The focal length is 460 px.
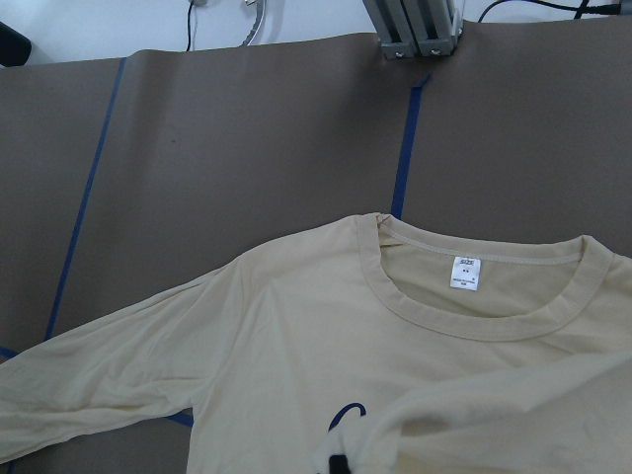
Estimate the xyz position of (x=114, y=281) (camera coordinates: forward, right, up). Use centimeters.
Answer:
(52.1, -23.2, -5.3)

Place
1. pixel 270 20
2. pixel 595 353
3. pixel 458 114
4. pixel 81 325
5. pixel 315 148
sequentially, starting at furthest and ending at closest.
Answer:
pixel 270 20, pixel 81 325, pixel 315 148, pixel 458 114, pixel 595 353

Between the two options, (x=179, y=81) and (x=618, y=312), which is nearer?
(x=618, y=312)

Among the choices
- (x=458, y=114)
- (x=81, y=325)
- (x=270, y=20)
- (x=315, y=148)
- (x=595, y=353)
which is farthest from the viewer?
(x=270, y=20)

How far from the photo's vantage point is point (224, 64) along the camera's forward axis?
527 mm

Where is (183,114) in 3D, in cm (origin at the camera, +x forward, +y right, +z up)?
(53.7, -15.8, 14.3)

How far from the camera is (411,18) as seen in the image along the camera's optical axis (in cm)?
37.6

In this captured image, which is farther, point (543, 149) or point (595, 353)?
point (543, 149)

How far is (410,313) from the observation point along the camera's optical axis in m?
0.377

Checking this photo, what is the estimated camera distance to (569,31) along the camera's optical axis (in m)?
0.379

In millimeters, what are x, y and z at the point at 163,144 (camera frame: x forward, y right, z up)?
(539, -181, 107)

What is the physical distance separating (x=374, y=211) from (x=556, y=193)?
0.481ft

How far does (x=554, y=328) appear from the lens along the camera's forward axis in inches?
12.99

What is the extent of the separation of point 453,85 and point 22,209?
1.871ft

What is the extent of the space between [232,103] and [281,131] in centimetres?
7.9

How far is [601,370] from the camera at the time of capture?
254 mm

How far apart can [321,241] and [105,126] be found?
0.352 meters

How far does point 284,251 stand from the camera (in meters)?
0.435

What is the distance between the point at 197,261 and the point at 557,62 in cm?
38.0

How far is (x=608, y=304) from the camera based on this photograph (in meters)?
0.323

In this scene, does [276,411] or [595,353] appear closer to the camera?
[595,353]

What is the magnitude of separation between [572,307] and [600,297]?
0.020 m

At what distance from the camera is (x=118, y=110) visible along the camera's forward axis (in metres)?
0.584
